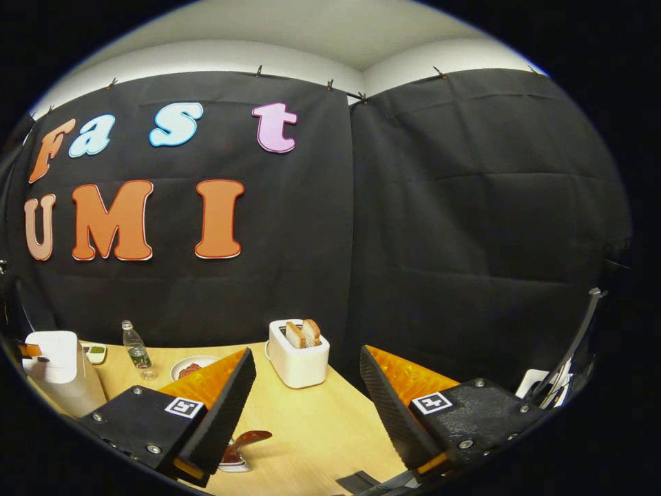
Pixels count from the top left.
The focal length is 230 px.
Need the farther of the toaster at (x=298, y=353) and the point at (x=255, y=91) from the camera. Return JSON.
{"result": "point at (x=255, y=91)"}
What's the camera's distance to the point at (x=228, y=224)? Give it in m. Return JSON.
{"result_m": 0.676}
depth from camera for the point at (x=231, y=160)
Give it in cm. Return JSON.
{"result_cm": 64.6}
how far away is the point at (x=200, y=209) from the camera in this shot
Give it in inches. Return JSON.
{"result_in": 24.4}
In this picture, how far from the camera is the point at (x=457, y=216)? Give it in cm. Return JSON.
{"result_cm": 61.8}
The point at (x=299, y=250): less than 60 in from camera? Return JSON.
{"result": true}
